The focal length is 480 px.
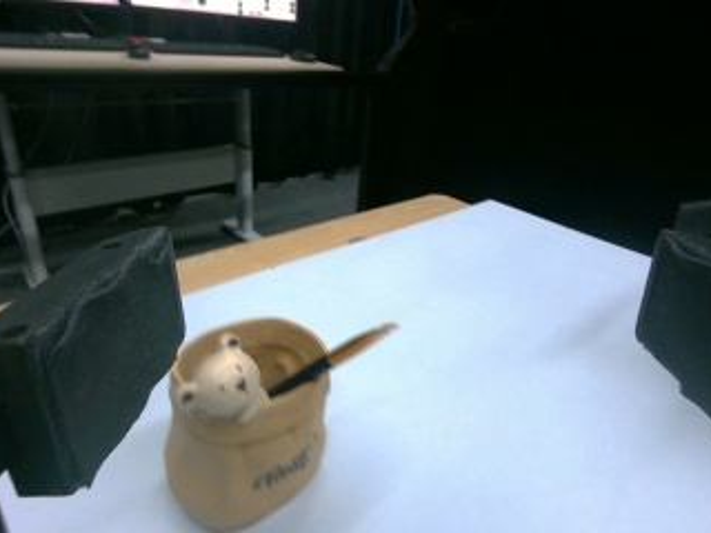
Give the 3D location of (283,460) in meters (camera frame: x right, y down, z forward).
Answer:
(-0.035, 0.094, 0.235)

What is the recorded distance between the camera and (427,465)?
0.288 meters

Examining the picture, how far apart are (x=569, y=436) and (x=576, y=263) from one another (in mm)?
307

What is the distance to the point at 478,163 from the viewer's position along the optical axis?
1369 millimetres

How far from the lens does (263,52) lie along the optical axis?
5.374 ft

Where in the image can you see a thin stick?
[343,356]

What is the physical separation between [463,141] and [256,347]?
1.267 m

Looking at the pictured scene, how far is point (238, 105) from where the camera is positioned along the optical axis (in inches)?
70.56

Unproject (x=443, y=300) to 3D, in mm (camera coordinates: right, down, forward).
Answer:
(85, 33, 464)

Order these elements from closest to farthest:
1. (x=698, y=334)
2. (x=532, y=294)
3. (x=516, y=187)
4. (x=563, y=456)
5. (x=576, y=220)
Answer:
(x=698, y=334), (x=563, y=456), (x=532, y=294), (x=576, y=220), (x=516, y=187)

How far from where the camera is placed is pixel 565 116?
1110 millimetres

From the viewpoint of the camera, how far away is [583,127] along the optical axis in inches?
42.25

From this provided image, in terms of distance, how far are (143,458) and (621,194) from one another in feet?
3.448

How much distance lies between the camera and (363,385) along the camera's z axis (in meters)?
0.347

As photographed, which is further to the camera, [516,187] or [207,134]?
[207,134]

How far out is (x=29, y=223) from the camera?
4.827 ft

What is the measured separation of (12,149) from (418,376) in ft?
4.830

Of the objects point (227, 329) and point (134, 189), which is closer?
point (227, 329)
